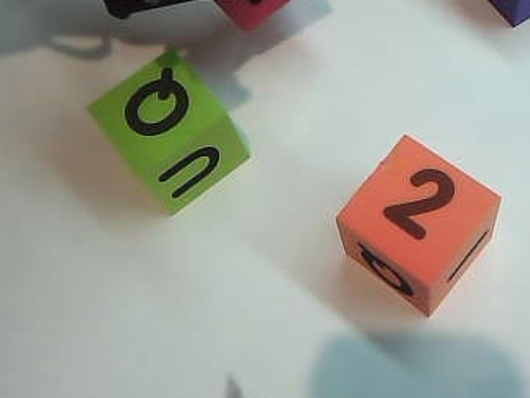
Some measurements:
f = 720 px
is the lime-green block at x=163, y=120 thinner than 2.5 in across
yes
